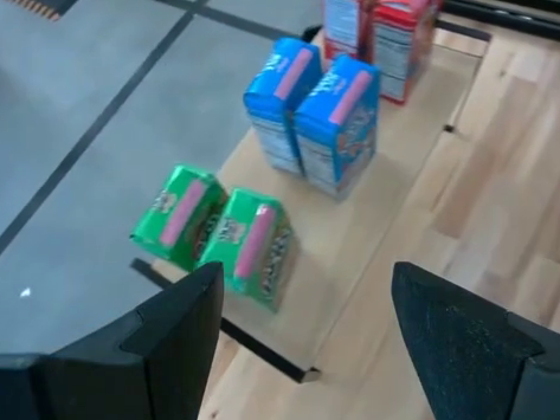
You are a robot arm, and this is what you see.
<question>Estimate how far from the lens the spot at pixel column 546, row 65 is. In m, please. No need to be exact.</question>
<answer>Approx. 0.59 m.</answer>
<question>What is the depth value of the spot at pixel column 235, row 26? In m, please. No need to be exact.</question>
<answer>Approx. 1.98 m.</answer>
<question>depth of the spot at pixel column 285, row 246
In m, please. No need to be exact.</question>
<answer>Approx. 0.33 m.</answer>
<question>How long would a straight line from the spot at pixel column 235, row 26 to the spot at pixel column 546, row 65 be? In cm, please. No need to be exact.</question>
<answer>Approx. 170 cm.</answer>
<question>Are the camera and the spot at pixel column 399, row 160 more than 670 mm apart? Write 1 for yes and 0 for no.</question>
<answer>0</answer>
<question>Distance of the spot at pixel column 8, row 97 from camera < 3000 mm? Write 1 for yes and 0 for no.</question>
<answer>1</answer>
